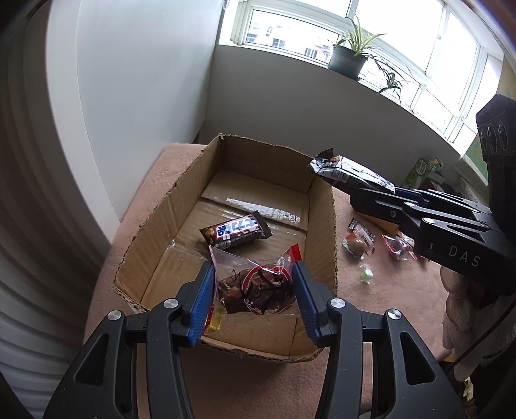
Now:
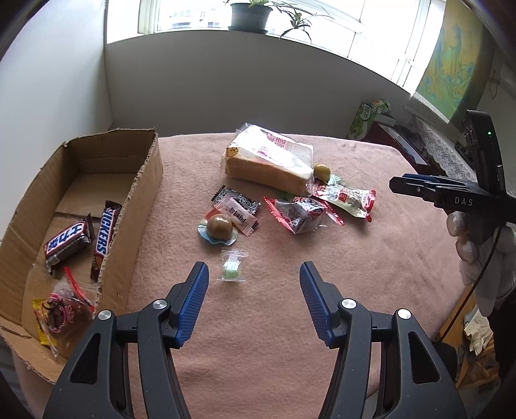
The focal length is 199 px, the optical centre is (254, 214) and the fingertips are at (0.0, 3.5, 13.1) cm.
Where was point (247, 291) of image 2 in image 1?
[372, 290]
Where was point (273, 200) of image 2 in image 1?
[384, 236]
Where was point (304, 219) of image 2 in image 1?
[402, 251]
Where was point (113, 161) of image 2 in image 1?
[266, 171]
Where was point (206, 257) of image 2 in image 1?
[349, 265]
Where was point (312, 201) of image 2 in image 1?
[404, 241]
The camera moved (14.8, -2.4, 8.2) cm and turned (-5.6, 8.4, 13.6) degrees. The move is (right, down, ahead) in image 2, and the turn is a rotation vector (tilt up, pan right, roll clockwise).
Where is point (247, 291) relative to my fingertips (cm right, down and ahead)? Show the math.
Same point in image 1: (372, 290)
Lens distortion: too large to triangulate
Depth by eye ~ 16.6 cm
Right of the camera ~ -0.6 cm
Down from the camera ~ 6.8 cm
From the fingertips = (right, down, depth) - fingertips = (-0.6, 6.8, 16.6) - (0.0, 3.5, 13.1) = (-0.6, 3.3, 3.5) cm
Would closing now pinch that exact spot? no
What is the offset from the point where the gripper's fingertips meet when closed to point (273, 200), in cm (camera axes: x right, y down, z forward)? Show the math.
Same point in image 1: (384, 236)
Lens distortion: too large to triangulate
Depth by eye ~ 21.7 cm
Right of the camera = (x - centre x) * depth / focal length = (273 - 254) * 21.7 / 199 = 2.1 cm
Down from the camera = (y - centre y) * depth / focal length = (200 - 214) * 21.7 / 199 = -1.5 cm
From the fingertips = (right, down, depth) - fingertips = (2.1, -1.5, 21.7) - (0.0, 3.5, 13.1) = (2.1, -5.0, 8.6) cm
Would closing now pinch that exact spot? no
